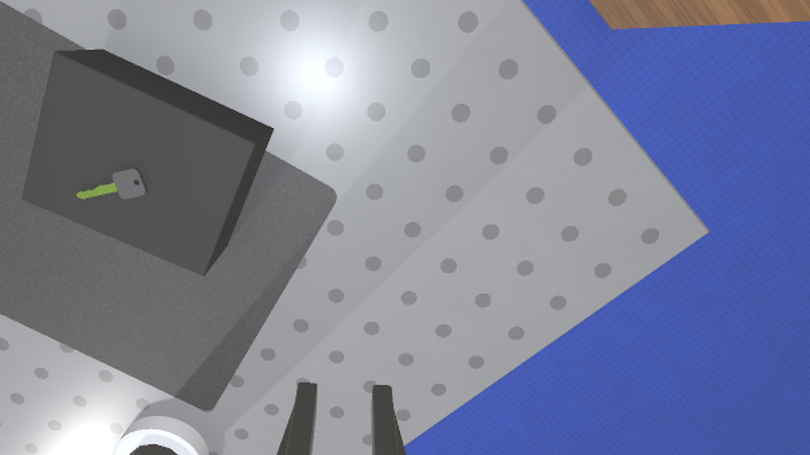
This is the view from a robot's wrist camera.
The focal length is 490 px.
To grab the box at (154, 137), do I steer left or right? left
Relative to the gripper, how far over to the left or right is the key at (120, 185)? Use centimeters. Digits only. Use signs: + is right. -15.9
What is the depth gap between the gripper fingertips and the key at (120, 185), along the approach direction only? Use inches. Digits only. 8.4
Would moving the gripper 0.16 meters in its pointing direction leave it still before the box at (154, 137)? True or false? True.
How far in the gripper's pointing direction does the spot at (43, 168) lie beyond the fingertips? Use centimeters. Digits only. 21.9
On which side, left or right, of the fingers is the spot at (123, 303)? left
